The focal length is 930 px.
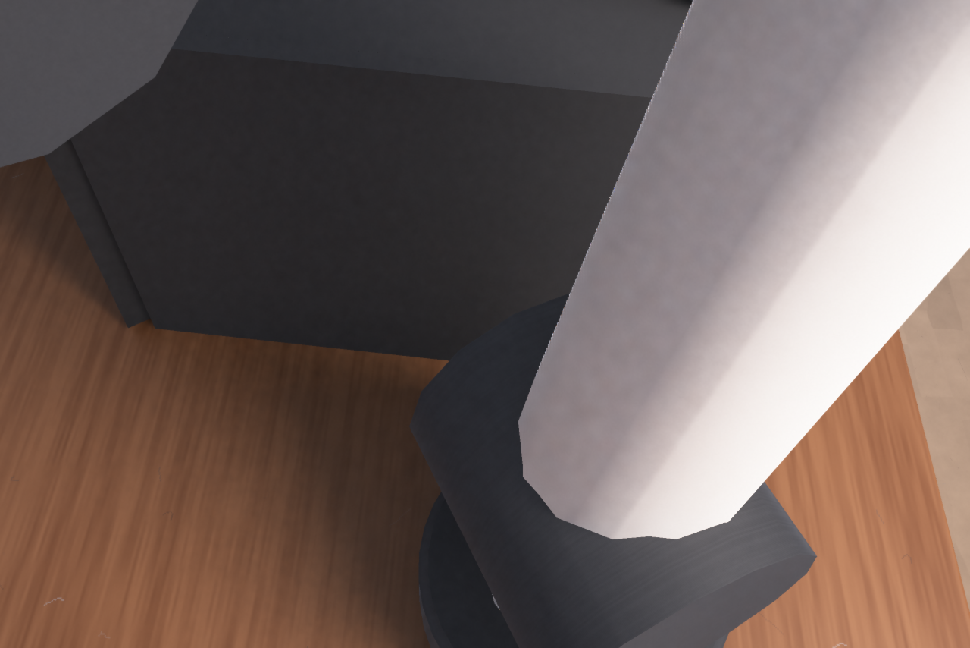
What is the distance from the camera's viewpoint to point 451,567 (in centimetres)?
37.8

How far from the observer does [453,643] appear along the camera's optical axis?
36.1 centimetres

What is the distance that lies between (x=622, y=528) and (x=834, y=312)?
0.103m

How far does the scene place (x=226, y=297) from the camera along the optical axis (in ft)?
1.473

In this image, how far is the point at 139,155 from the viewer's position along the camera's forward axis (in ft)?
1.222

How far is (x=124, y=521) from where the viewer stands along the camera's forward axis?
0.419 metres

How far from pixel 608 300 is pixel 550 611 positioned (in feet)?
0.352

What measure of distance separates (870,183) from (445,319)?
296 millimetres

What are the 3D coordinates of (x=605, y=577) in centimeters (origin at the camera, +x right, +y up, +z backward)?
(3.5, -7.3, -26.9)

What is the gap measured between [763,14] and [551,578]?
0.178 m

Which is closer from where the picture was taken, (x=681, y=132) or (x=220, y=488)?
(x=681, y=132)

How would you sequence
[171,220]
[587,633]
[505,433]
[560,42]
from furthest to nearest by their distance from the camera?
[171,220], [560,42], [505,433], [587,633]

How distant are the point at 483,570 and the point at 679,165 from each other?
6.70 inches

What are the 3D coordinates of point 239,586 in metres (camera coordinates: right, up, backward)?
(-0.107, -0.115, -0.405)

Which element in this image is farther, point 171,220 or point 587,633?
point 171,220

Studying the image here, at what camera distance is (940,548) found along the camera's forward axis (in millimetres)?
429

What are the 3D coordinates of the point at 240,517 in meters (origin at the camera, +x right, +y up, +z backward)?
(-0.111, -0.088, -0.423)

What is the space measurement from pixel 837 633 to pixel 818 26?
0.328 metres

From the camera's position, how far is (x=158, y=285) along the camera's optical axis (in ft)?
1.465

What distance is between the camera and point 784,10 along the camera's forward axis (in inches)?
6.14

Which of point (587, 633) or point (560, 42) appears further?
point (560, 42)

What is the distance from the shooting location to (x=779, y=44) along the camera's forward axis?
0.159 m

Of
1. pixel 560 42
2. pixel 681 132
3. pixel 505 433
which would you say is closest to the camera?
pixel 681 132
